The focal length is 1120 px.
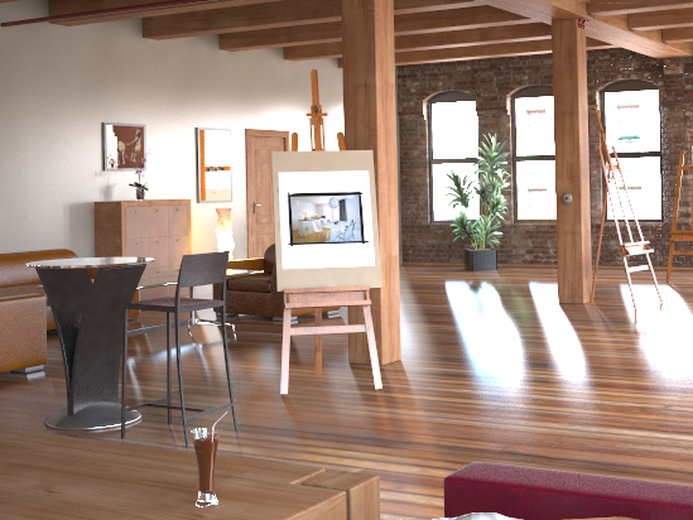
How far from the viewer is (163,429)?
629 cm

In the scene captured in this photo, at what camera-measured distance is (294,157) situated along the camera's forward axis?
7.54m

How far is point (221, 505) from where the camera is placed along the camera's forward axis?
9.12ft

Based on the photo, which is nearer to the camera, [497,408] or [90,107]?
[497,408]

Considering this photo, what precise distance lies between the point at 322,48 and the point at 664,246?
229 inches

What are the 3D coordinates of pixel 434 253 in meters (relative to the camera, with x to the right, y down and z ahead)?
(1.45, -0.12, 18.33)

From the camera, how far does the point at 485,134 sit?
17.7m

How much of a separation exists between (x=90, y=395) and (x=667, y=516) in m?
4.56

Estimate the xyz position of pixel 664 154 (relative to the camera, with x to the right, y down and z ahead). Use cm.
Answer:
(469, -155, 1630)

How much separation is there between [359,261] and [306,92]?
900cm

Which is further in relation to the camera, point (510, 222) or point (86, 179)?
point (510, 222)

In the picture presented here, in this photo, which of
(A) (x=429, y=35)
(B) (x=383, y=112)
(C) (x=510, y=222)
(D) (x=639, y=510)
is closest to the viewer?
(D) (x=639, y=510)

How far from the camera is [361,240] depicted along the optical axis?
7.49 meters

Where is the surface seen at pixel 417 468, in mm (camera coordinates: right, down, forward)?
(330, 964, 5286)

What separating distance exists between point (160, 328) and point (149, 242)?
299cm

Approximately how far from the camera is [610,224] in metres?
16.7

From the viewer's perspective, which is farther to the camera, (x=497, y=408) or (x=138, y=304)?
(x=497, y=408)

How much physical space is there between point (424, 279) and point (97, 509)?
13.0 m

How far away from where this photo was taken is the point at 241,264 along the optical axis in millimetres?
11832

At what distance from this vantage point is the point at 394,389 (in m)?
7.33

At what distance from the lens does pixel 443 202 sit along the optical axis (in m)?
18.4

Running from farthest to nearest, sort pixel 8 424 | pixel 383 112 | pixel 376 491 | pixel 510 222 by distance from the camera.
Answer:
pixel 510 222 → pixel 383 112 → pixel 8 424 → pixel 376 491

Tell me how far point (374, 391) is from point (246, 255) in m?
7.89
